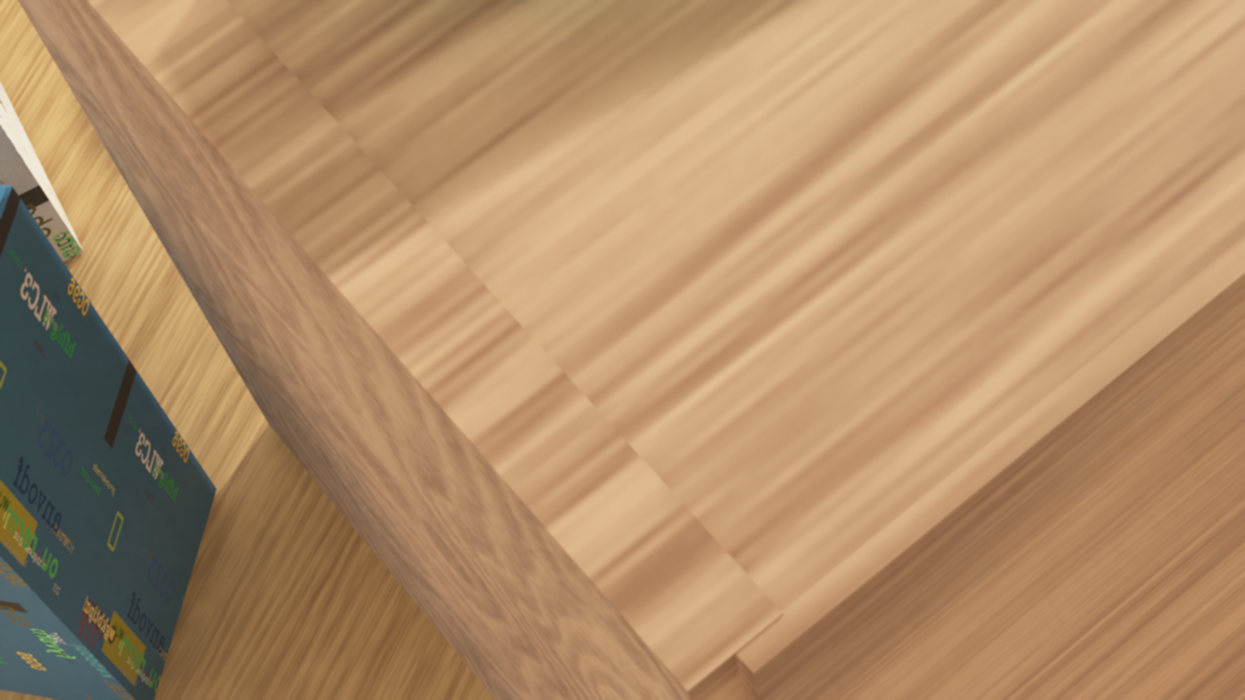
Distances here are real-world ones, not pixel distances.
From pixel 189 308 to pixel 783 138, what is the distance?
332 mm

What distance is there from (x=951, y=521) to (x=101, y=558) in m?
0.285

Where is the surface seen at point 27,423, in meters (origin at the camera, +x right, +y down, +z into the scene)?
(-0.123, 0.015, 0.502)

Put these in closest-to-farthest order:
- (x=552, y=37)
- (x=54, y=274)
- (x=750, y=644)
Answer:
1. (x=750, y=644)
2. (x=552, y=37)
3. (x=54, y=274)

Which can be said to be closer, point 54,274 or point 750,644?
point 750,644

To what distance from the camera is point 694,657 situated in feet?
1.008

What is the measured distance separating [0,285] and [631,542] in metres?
0.211

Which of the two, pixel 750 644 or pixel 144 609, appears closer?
pixel 750 644

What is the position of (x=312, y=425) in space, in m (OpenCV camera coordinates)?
(-0.066, 0.016, 0.515)

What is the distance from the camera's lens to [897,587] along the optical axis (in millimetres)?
321

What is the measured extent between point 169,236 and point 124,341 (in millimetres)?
137

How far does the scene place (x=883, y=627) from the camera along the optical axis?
330 mm

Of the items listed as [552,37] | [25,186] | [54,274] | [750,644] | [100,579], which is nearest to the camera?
[750,644]

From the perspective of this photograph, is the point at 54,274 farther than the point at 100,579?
No

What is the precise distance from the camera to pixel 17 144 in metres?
0.616

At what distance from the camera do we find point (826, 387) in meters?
0.322

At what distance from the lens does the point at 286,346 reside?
452 mm

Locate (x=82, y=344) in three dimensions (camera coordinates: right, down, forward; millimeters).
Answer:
(-116, -1, 524)

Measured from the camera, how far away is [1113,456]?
0.344 m

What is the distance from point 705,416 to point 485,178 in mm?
49

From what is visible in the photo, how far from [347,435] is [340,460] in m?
0.050

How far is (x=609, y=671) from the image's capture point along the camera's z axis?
0.360 metres

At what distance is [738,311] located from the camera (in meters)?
0.329
